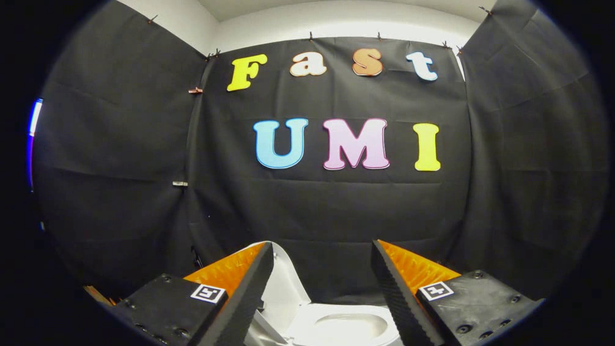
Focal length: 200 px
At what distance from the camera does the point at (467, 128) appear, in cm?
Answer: 94.8
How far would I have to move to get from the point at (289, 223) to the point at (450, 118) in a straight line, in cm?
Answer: 121.0
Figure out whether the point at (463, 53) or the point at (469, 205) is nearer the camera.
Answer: point at (469, 205)
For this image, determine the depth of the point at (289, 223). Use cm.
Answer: 102.2
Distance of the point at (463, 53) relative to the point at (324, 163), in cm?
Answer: 161.8
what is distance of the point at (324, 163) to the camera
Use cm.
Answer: 104.0
